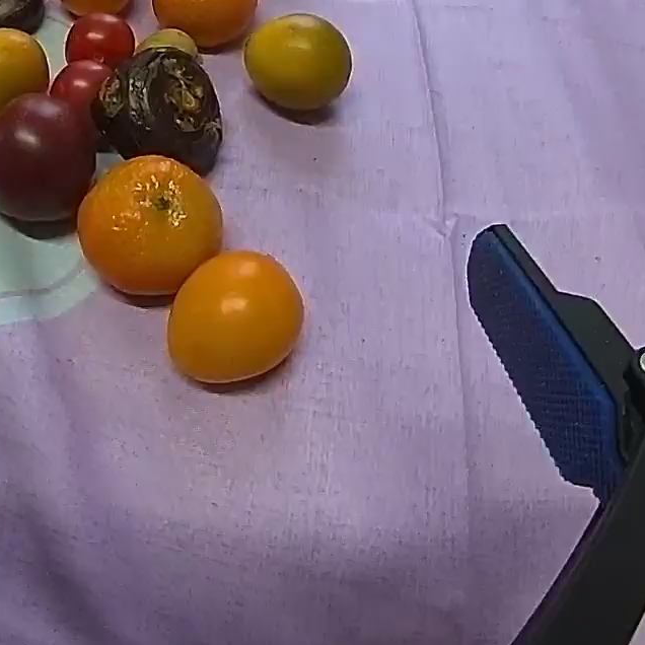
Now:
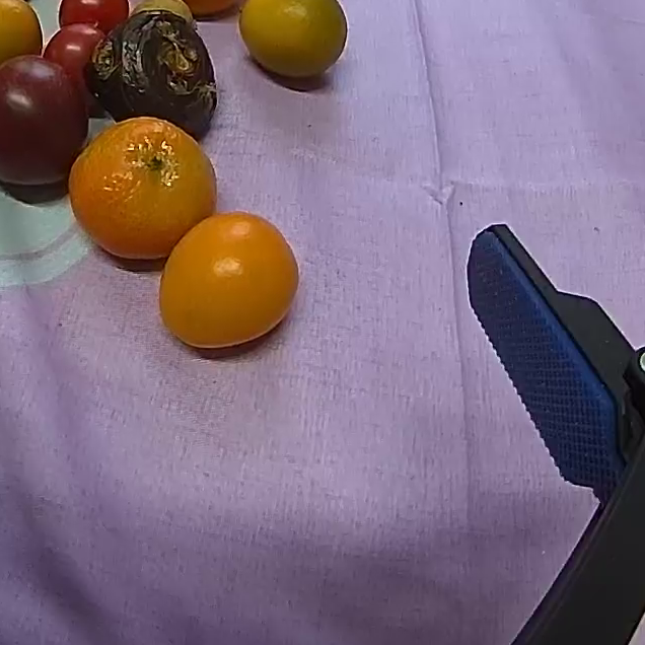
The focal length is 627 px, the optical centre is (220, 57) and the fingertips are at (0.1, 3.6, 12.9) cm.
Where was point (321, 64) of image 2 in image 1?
[326, 97]
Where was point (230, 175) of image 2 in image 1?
[236, 210]
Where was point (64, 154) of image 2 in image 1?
[72, 191]
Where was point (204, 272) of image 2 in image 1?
[211, 309]
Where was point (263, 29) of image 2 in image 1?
[268, 63]
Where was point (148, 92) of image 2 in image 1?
[155, 130]
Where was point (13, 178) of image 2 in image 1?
[22, 215]
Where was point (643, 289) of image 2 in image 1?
[643, 317]
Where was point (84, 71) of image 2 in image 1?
[91, 108]
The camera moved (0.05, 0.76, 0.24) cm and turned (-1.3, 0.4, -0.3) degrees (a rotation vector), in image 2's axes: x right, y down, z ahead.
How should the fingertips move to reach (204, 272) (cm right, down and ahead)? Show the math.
Same point in image 1: (211, 309)
Lens distortion: too large to triangulate
Depth by eye ≈ 15.2 cm
Right of the camera ≈ -0.4 cm
Down from the camera ≈ 5.4 cm
From the fingertips = (right, down, depth) - fingertips = (-0.4, 5.4, 15.2) - (0.1, 3.6, 12.9) = (-0.5, 1.8, 2.3) cm
Between the fingers? no
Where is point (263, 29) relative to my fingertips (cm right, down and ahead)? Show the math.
Same point in image 1: (268, 63)
Lens distortion: small
With the camera's turn undone = (268, 63) rotated by (1.3, -0.4, 0.3) degrees = (264, 49)
Disparity in y = 49 - 29 = 20 px
Pixels from centre = 49 - 57 = -8 px
Depth = (focal length × move down - pixels from centre × move ahead) / disparity = (627 × 0.76 - (-8) × 0.24) / 20 = (476.52 - (-1.92)) / 20 = 478.44 / 20 = 23.9 cm
Right of the camera = (x - centre x) × depth / focal length = (263 - 220) × 23.9 / 627 = 1.6 cm
Down from the camera = (y - centre y) × depth / focal length = (29 - 57) × 23.9 / 627 = -1.1 cm
From the fingertips = (right, down, depth) - fingertips = (1.6, -1.1, 23.9) - (0.1, 3.6, 12.9) = (1.5, -4.7, 11.0) cm
Between the fingers? no
